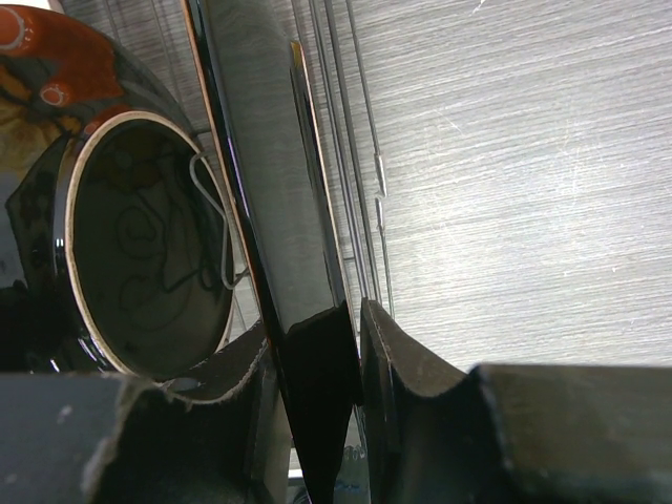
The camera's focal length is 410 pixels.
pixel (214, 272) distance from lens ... 24cm
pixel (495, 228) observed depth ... 31cm
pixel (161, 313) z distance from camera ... 19cm
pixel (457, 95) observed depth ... 28cm
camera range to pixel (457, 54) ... 27cm
